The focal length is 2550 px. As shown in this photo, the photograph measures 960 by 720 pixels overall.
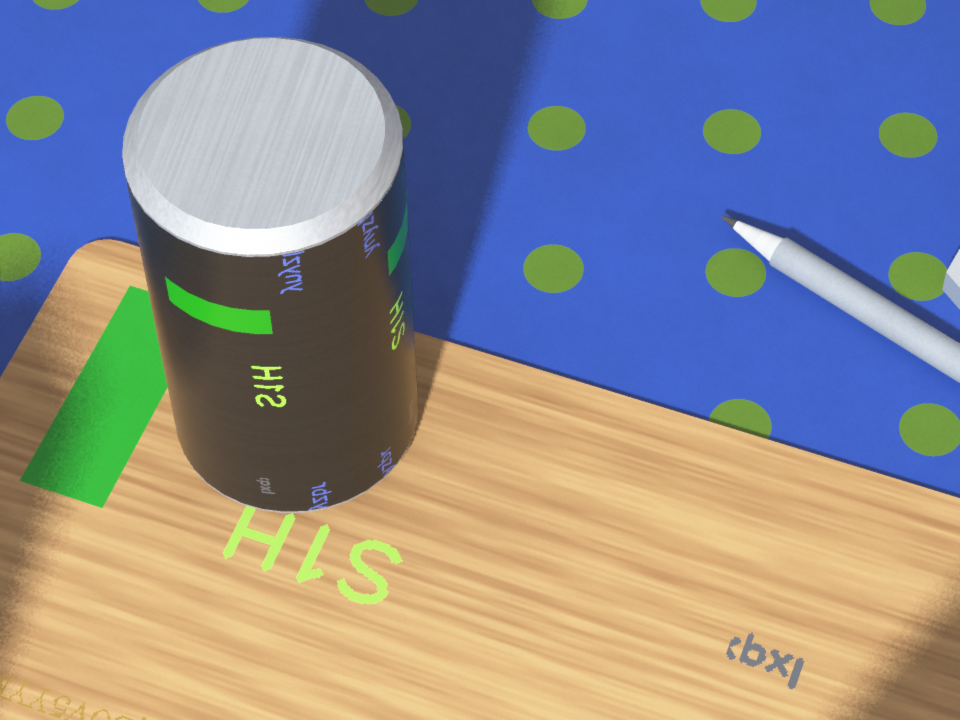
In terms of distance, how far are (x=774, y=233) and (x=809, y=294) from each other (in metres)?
0.023

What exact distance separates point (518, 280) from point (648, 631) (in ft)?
0.390

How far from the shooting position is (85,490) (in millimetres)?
685

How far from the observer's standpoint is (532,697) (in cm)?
64.9

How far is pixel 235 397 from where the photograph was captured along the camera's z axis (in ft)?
2.078

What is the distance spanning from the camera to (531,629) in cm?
66.0

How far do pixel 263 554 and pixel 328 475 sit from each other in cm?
2.9

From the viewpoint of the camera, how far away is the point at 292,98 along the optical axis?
0.603 m

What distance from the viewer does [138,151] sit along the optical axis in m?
0.594

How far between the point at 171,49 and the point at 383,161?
20.3 centimetres

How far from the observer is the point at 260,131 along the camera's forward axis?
1.960 feet

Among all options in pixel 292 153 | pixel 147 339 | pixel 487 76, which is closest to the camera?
pixel 292 153

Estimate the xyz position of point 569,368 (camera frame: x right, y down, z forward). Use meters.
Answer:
(0.025, 0.002, 0.709)

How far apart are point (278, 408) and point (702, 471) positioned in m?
0.123

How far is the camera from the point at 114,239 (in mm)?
736

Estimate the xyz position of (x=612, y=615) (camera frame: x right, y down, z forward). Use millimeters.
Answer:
(34, 66, 662)

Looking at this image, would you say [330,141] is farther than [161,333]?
No

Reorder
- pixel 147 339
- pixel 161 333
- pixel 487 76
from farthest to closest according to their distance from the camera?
pixel 487 76, pixel 147 339, pixel 161 333

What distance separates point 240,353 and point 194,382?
1.07 inches

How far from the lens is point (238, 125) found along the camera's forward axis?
599mm

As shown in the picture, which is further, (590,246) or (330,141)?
(590,246)

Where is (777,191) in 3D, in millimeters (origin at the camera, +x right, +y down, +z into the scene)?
(87, -49, 744)
